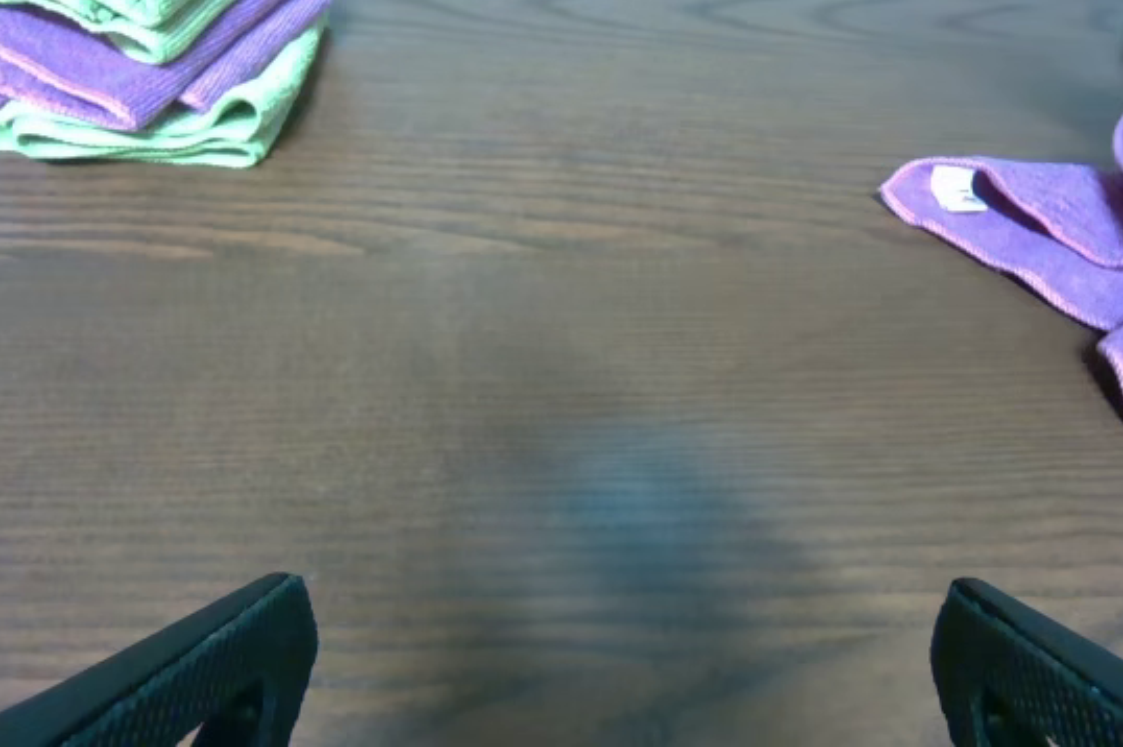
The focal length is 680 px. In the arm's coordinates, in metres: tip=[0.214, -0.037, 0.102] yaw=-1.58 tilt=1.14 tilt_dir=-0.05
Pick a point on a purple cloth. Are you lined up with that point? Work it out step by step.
Purple cloth: pixel (21, 55)
Spot straight below the gripper: below the picture
Error right in the picture ≈ -0.246 m
Error up in the picture ≈ 0.244 m
Picture right, in the arm's axes = (cos(yaw), sin(yaw)) = (cos(-1.58), sin(-1.58)) = (-0.009, -1.000)
Picture up, in the arm's axes = (-sin(yaw), cos(yaw)) = (1.000, -0.009)
Move = error right · picture right + error up · picture up = -0.246 · (-0.009, -1.000) + 0.244 · (1.000, -0.009) = (0.246, 0.244) m
New position = tip + move = (0.214, -0.037) + (0.246, 0.244) = (0.460, 0.207) m
Length of the move = √(0.246² + 0.244²) = 0.346 m
Lined up (within 0.02 m)? 0.346 ≥ 0.02, so no
